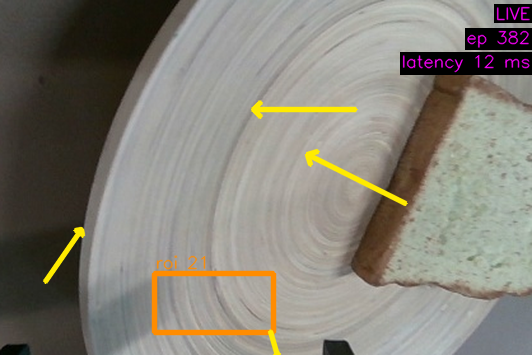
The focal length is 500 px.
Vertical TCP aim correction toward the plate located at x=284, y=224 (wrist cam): Up.
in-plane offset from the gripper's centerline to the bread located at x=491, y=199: Right 16.0cm, up 3.6cm.
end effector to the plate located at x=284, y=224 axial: 6.7cm.
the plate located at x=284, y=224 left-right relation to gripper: Right.
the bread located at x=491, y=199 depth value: 26.1cm.
